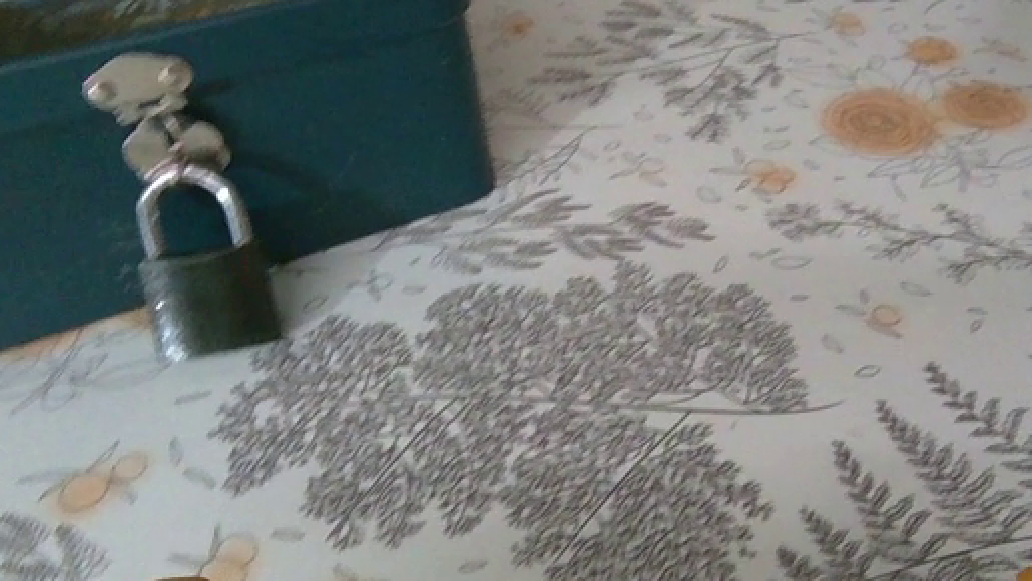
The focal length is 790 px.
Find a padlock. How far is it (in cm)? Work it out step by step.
Pixel: (211, 305)
Edge pixels: (178, 163), (221, 350)
Span in the image = √((221 − 178)² + (350 − 163)²) = 192 px
True span ≈ 5.1 cm
Depth = focal length × true span ÷ span in the image = 790 × 5.1 ÷ 192 = 21.0 cm
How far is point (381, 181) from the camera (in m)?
0.24
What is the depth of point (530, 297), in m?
0.23
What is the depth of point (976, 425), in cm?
19.8
